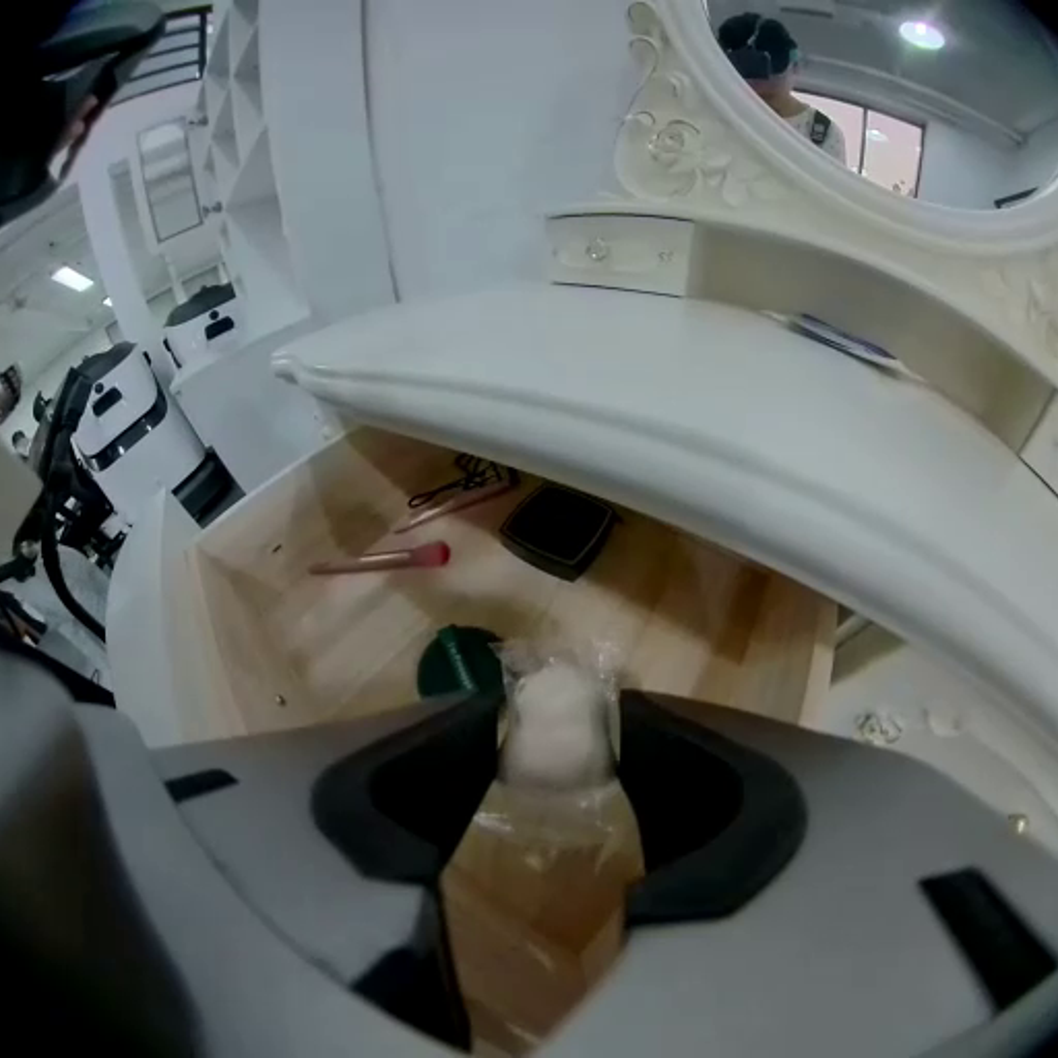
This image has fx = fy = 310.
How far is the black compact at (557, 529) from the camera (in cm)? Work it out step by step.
Real span ≈ 6.9 cm
Edge pixels: (514, 507), (599, 550)
Span in the image = √((599 - 514)² + (550 - 507)²) = 95 px
Distance from the camera = focal length × real span / span in the image = 310 × 6.9 / 95 = 22.5 cm
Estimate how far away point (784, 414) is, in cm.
8.3
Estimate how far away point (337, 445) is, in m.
0.197
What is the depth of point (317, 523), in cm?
20.4
